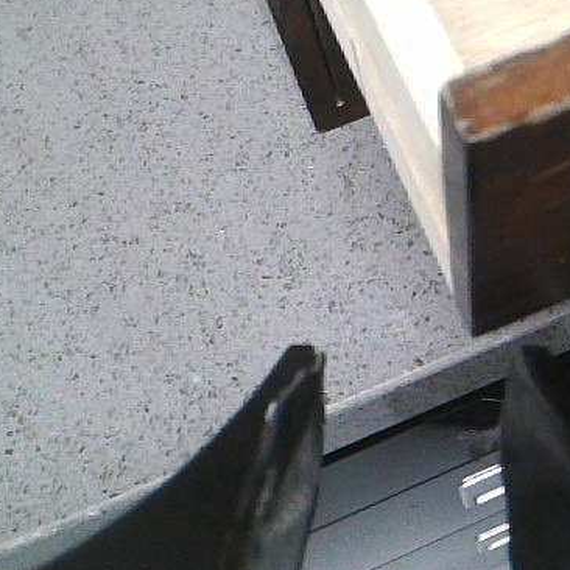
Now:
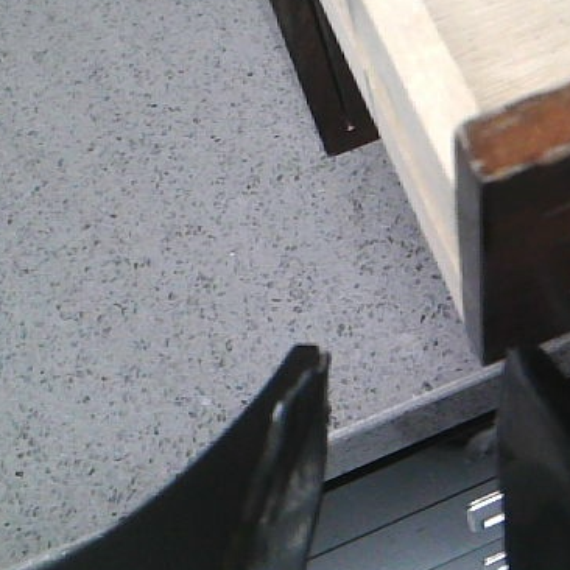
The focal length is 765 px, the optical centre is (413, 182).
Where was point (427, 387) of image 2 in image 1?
[418, 362]
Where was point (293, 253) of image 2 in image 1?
[283, 229]
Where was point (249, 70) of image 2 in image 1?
[238, 46]
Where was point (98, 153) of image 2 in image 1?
[85, 130]
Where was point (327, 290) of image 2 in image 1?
[318, 267]
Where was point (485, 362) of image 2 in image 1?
[474, 334]
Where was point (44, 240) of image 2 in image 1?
[31, 218]
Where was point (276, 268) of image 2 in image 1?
[266, 245]
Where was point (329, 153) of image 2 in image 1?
[319, 129]
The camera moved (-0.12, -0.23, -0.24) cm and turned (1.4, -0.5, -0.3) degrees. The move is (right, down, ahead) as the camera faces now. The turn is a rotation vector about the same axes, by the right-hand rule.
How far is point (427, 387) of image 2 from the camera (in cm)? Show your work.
Match in image 1: (418, 362)
Lens distortion: small
With the camera's turn undone = (418, 362) rotated by (-1.4, 0.5, 0.3) degrees = (424, 382)
Parallax in y = 382 - 387 = -5 px, too small to triangulate
Depth ≈ 26.8 cm
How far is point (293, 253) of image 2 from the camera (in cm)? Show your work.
Match in image 1: (283, 229)
Lens distortion: small
With the camera's turn undone = (283, 229) rotated by (-1.4, 0.5, 0.3) degrees = (289, 247)
Parallax in y = 247 - 253 = -6 px, too small to triangulate
Depth ≈ 30.3 cm
